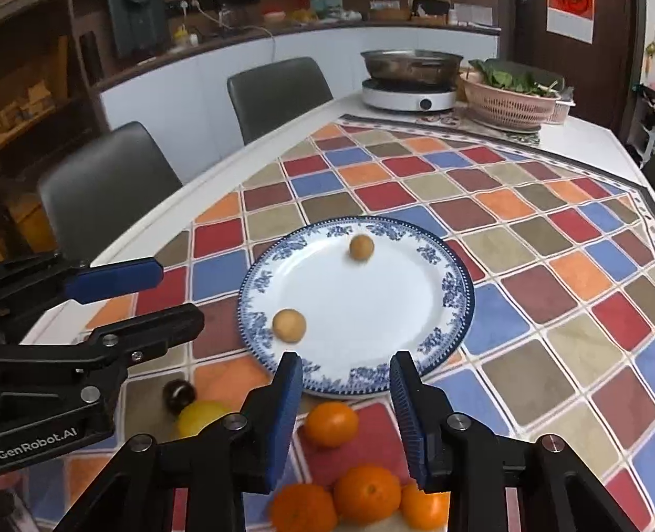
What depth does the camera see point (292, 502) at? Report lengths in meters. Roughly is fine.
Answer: It's about 0.15 m away.
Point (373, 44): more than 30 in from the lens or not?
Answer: Yes
